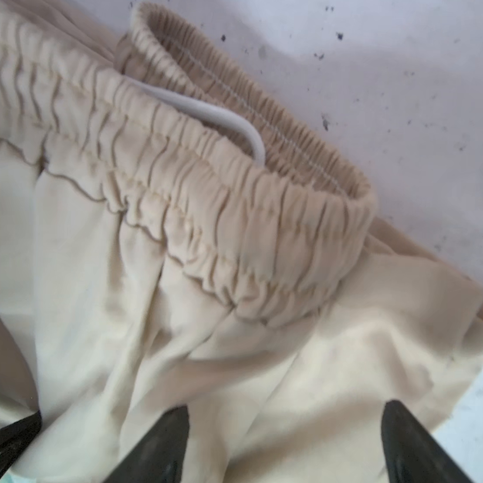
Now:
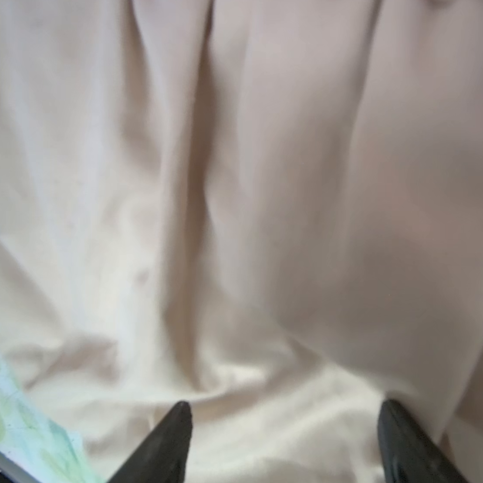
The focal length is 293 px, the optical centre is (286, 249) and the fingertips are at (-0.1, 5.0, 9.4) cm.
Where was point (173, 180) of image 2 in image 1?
[137, 331]
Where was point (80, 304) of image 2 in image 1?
[56, 383]
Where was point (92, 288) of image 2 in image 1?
[70, 375]
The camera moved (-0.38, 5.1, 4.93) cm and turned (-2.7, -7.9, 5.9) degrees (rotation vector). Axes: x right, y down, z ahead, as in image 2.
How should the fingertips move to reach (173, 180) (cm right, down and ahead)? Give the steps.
Match in image 1: (137, 331)
Lens distortion: small, but non-square pixels can throw off triangulation
Depth by eye ~ 9.5 cm
Right of the camera = (x - centre x) * depth / focal length = (173 - 286) * 9.5 / 293 = -3.7 cm
Down from the camera = (y - centre y) * depth / focal length = (180 - 249) * 9.5 / 293 = -2.2 cm
From the fingertips = (right, down, depth) - fingertips = (-3.7, -2.2, 9.5) - (-0.1, 5.0, 9.4) = (-3.6, -7.2, 0.1) cm
Would the fingertips close on that exact spot? no
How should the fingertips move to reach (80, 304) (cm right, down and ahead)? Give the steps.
Match in image 1: (56, 383)
Lens distortion: small, but non-square pixels can throw off triangulation
Depth by eye ~ 13.8 cm
Right of the camera ~ -9.7 cm
Down from the camera ~ 2.4 cm
From the fingertips = (right, down, depth) - fingertips = (-9.7, 2.4, 13.8) - (-0.1, 5.0, 9.4) = (-9.6, -2.6, 4.4) cm
Would the fingertips close on that exact spot? no
